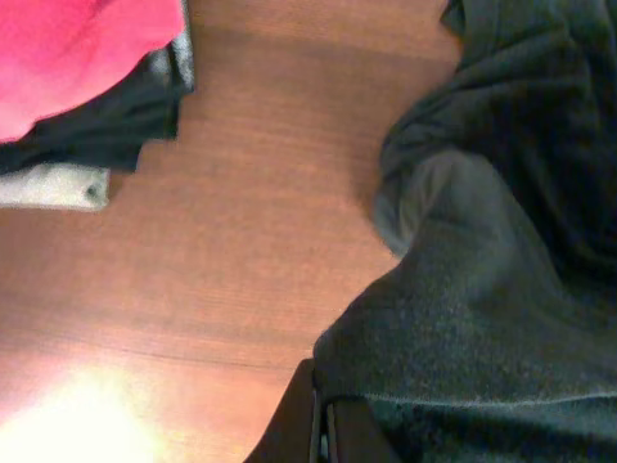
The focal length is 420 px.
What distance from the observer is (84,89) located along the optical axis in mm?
272

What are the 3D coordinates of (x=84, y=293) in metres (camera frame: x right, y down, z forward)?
(-0.184, 0.051, 0.351)

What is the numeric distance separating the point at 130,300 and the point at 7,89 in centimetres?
17.1

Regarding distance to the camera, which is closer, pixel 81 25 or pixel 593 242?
pixel 81 25

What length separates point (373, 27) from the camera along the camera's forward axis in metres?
0.33

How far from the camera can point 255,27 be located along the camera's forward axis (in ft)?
1.10

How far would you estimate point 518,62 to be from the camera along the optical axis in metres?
0.32

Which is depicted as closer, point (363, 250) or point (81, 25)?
point (81, 25)

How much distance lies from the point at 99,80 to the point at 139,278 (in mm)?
155

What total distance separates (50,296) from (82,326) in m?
0.04

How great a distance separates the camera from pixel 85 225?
349 millimetres

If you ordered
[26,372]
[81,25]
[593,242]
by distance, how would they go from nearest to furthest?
[81,25]
[593,242]
[26,372]

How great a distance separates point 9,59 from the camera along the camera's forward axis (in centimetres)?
26.7

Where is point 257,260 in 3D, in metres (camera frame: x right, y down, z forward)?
(-0.041, 0.024, 0.344)

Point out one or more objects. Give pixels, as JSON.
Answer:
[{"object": "cloth", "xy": [521, 296]}]

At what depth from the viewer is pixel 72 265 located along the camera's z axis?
1.150 ft

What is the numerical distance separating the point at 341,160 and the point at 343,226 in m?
0.05

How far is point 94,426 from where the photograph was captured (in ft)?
1.16
